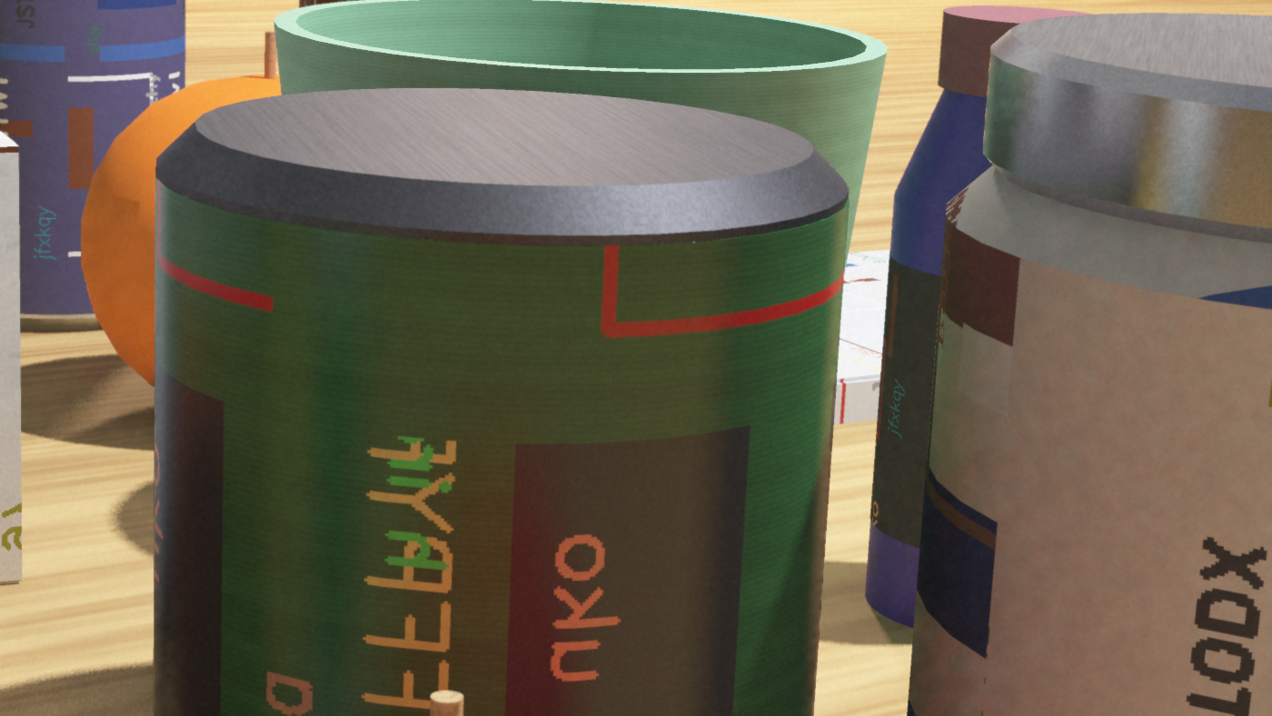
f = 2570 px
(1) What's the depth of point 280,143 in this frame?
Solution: 261 mm
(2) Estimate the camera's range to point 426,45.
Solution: 399 mm
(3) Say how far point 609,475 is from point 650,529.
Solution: 7 mm
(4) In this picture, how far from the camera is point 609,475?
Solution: 248 mm
